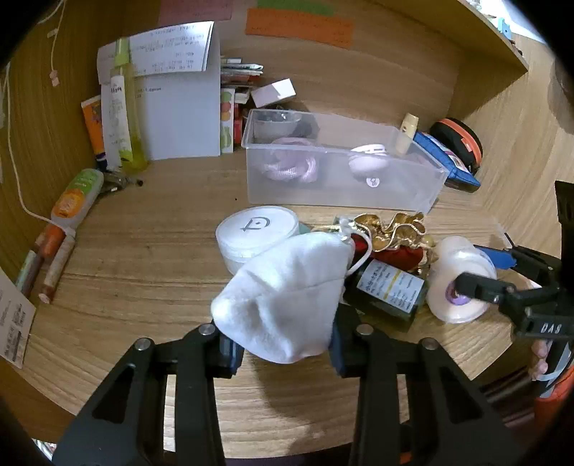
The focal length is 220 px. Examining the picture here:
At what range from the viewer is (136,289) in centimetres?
15.0

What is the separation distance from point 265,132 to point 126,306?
312 millimetres

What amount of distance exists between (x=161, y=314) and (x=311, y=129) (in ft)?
1.083

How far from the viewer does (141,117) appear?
25.5cm

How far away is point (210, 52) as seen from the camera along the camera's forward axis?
20.4 cm

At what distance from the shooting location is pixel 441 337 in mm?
143

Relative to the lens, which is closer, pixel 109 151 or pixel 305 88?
pixel 109 151

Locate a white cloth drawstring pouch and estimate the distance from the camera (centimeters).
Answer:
[283,290], 8.2 centimeters

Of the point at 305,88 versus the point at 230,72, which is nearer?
the point at 230,72

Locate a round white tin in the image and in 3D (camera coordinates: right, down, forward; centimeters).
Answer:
[257,231], at (-2.1, -0.1, 15.8)

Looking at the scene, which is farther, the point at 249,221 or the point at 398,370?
the point at 249,221

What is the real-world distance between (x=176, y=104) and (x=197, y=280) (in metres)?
0.262

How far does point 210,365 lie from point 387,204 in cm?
26.8

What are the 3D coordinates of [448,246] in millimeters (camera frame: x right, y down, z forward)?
(132, 12, 145)

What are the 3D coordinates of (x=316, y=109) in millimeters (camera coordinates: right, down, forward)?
(63, -258, 409)

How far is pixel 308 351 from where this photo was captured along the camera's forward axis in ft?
0.259

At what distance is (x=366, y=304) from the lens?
14.5cm

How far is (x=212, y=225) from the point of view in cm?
21.5

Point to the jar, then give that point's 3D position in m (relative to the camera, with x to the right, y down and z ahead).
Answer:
[442, 294], at (0.118, 0.047, 0.132)

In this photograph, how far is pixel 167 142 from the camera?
0.295 meters

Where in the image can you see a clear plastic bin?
(341, 193)

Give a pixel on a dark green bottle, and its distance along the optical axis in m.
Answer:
(387,290), 0.135 m
